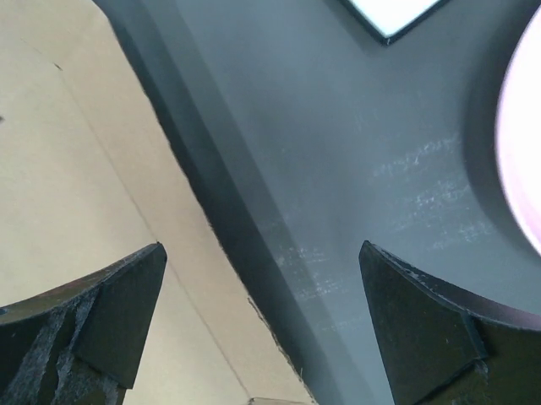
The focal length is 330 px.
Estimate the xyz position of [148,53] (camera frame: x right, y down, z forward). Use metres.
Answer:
(-0.078, -0.098, 0.211)

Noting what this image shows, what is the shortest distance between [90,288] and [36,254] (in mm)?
212

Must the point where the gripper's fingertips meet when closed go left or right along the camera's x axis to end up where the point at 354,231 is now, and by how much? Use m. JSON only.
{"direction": "right", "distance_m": 0.056}

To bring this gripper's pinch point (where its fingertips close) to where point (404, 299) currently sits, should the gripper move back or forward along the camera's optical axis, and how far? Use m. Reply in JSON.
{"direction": "back", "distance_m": 0.046}

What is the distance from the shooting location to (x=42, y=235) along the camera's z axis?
0.25 m

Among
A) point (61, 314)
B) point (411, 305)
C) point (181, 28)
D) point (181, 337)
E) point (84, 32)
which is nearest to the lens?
point (61, 314)

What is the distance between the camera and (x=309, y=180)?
0.21 metres

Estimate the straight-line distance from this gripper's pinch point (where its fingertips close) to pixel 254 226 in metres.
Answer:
0.07

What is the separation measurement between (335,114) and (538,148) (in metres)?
0.10

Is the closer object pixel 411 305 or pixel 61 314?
pixel 61 314

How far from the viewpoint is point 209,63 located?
0.672 feet

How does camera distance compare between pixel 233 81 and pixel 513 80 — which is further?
pixel 233 81

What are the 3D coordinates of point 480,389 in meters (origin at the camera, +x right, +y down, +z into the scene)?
(0.044, 0.038, 0.068)

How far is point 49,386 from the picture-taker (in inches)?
2.79

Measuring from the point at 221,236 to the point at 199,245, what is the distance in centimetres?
2.8

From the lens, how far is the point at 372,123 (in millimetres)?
193

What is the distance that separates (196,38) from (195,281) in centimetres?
15.5

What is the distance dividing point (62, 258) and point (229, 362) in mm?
150

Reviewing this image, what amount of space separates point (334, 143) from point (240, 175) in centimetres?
6.2

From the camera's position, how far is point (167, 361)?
251 mm

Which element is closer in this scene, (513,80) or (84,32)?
(513,80)

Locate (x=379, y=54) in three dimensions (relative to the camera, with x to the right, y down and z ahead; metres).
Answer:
(0.061, -0.085, 0.186)

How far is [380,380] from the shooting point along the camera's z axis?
222 millimetres

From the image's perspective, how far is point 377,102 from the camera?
0.19 metres

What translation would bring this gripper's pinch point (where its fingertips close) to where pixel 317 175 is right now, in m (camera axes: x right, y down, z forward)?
(0.033, -0.039, 0.056)

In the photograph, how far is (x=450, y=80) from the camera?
0.18 meters

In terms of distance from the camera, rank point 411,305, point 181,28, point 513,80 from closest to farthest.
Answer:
point 411,305, point 513,80, point 181,28
